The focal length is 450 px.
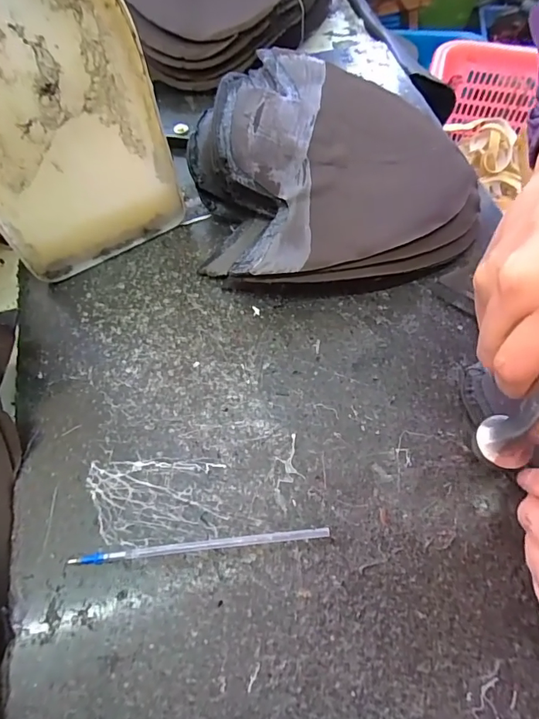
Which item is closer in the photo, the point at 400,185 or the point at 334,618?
the point at 334,618

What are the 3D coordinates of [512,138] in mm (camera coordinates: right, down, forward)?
(330, -300, 605)

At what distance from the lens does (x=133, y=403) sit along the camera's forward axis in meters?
0.260

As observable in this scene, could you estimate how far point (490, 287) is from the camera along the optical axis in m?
0.193

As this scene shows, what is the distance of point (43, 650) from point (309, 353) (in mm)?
198

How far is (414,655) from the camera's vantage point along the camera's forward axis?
0.645 ft

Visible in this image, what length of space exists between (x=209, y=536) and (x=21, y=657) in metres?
0.096

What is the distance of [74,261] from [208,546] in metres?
0.208

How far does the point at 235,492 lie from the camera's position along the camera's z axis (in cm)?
23.3

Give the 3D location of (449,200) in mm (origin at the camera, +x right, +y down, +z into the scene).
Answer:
(121, -107, 300)

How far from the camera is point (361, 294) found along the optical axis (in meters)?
0.292

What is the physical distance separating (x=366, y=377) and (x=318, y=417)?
3.9 centimetres

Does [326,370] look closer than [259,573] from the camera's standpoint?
No

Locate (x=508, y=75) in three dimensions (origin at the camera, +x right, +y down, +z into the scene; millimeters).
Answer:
(370, -437, 688)

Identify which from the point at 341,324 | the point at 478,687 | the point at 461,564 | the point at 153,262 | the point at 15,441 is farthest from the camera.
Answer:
the point at 153,262

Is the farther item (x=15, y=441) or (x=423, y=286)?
(x=423, y=286)

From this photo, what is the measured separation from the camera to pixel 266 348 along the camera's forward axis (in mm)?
274

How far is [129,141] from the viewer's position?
10.58 inches

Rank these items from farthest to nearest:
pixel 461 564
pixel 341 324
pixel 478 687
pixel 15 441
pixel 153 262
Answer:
pixel 153 262 → pixel 341 324 → pixel 15 441 → pixel 461 564 → pixel 478 687

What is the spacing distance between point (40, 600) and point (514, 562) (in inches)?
8.91

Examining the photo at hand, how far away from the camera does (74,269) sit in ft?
1.002

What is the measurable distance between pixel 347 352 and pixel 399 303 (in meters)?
0.051

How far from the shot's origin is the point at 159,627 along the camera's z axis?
0.205 metres
